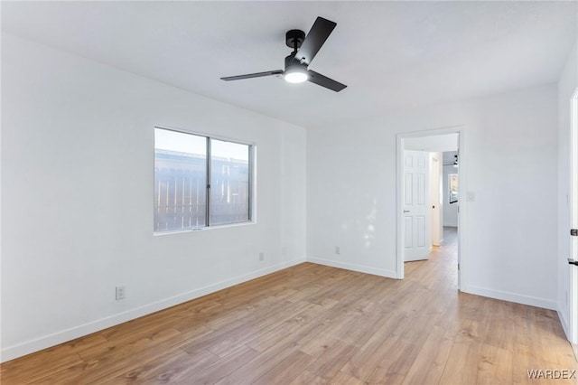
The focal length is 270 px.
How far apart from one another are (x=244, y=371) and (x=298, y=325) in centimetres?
80

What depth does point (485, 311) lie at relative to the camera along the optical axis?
300cm

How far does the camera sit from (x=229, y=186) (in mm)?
3943

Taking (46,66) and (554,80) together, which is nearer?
(46,66)

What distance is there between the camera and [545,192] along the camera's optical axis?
3094 mm

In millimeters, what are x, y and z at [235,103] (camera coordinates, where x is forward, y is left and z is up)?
(3768, 750, 1242)

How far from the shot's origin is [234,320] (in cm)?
279

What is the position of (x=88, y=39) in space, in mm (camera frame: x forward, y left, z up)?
(2201, 1632, 1249)

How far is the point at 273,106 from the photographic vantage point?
3885 millimetres

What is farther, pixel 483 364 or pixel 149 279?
pixel 149 279

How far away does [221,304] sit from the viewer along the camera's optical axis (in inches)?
126

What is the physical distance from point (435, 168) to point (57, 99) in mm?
7182

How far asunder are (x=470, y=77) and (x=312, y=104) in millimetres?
1833

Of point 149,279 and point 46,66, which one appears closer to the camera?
point 46,66

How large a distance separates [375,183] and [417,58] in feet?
7.33

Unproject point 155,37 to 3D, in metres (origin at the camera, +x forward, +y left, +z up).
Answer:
(2.16, 1.07, 1.24)

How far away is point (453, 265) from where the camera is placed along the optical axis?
4.89m

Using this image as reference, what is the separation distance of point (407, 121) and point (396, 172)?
0.77m

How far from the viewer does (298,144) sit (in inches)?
200

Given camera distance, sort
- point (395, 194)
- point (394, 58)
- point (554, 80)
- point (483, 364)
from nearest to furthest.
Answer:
point (483, 364) < point (394, 58) < point (554, 80) < point (395, 194)

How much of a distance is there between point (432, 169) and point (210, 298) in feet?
19.0

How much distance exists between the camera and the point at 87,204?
2.54 m

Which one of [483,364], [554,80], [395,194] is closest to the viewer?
[483,364]
